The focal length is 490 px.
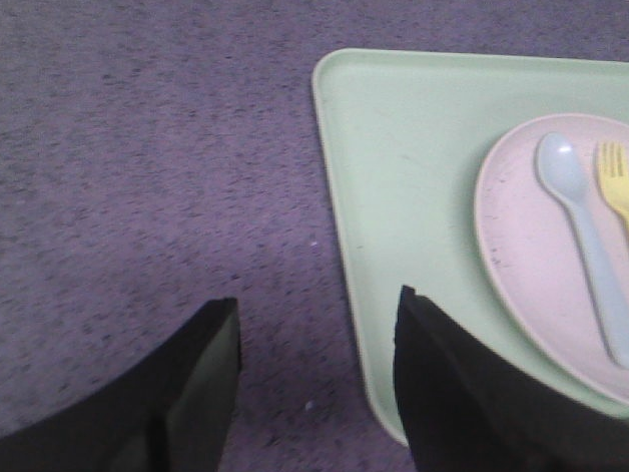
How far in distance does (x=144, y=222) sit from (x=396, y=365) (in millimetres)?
204

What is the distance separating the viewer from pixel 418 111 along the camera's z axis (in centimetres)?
35.0

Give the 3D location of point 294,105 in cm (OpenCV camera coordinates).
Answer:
(-1.3, -9.0, 33.5)

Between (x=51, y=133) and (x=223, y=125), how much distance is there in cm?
10.1

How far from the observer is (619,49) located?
0.425 metres

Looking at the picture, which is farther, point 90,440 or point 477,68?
point 477,68

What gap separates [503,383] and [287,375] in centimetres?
19.6

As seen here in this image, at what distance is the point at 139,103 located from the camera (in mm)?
312

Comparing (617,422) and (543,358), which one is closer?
(617,422)

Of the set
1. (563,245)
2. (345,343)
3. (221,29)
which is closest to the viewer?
(345,343)

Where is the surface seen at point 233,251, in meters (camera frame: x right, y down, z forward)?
(-0.047, 0.009, 0.286)

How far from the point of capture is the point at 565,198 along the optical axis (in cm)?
34.1

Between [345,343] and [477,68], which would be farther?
[477,68]

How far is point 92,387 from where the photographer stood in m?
0.245

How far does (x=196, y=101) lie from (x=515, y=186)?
223mm

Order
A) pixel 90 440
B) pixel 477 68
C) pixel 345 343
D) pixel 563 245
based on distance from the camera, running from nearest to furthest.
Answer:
1. pixel 90 440
2. pixel 345 343
3. pixel 563 245
4. pixel 477 68

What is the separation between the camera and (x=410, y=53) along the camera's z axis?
1.174 feet

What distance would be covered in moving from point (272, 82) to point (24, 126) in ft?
0.512

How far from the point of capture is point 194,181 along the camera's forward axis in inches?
11.75

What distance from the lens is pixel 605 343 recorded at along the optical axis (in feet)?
0.997

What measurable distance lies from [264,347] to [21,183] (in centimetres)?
16.4

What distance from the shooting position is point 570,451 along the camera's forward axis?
6.2 centimetres

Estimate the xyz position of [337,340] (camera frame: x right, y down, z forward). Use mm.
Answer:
(13, 58, 276)
